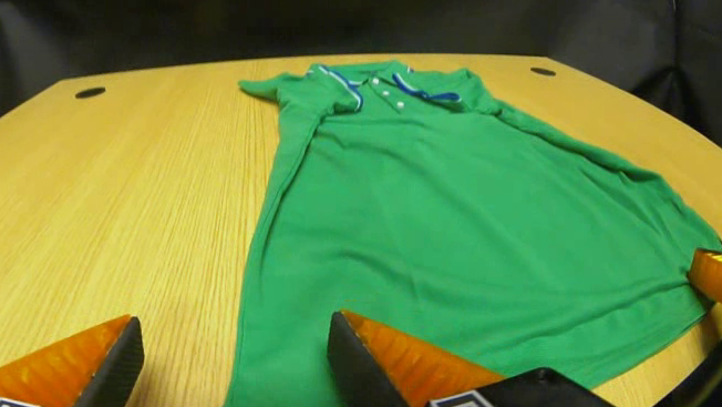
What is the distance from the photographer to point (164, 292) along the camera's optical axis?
179 mm

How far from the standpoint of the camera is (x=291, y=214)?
0.808 feet

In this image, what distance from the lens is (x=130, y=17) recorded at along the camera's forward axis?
0.504 m

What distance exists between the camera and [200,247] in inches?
8.43

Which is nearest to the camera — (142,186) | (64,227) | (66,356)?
(66,356)

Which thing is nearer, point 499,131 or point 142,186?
point 142,186

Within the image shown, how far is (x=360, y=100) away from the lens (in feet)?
1.376

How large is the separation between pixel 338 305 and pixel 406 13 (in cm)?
67.6

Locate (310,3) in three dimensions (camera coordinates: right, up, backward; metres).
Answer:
(-0.074, 0.433, -0.583)

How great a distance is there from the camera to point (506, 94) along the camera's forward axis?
1.602ft

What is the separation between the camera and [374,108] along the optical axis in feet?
1.375

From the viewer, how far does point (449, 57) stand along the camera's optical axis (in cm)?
67.4

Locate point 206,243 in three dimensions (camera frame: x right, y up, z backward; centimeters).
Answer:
(-10.0, -3.3, -21.8)

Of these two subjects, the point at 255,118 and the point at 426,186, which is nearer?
the point at 426,186

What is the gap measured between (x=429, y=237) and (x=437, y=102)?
25.4 cm

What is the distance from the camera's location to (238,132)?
35.6 centimetres

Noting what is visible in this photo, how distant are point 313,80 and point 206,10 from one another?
0.321m

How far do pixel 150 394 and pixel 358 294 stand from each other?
125 millimetres

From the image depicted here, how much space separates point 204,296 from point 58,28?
0.767 meters

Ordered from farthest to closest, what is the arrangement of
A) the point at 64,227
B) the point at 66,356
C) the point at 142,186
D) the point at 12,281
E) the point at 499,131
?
1. the point at 499,131
2. the point at 142,186
3. the point at 64,227
4. the point at 12,281
5. the point at 66,356

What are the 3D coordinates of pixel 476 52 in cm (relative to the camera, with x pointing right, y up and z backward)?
(29.1, 36.4, -72.7)

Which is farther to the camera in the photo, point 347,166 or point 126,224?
point 347,166

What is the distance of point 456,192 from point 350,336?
182mm
